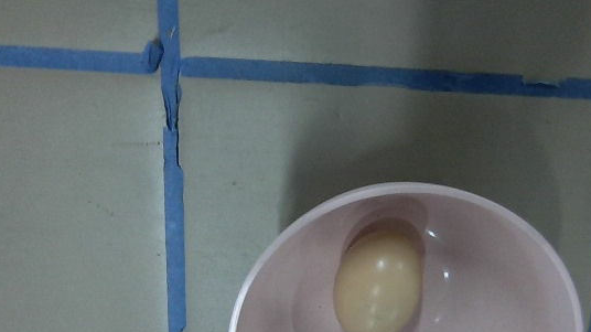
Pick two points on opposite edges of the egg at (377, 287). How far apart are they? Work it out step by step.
True size: about 4.3 cm
Edge pixels: (334, 287), (420, 287)
Size in pixels = 420 - 334 = 86 px
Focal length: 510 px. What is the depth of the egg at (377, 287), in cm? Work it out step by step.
Distance = focal length * true size / size in pixels = 510 * 4.3 / 86 = 25.5 cm
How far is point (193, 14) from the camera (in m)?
0.244
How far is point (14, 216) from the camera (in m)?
0.269
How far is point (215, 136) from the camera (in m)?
0.260
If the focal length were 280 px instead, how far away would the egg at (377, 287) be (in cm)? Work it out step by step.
Distance = focal length * true size / size in pixels = 280 * 4.3 / 86 = 14.0 cm
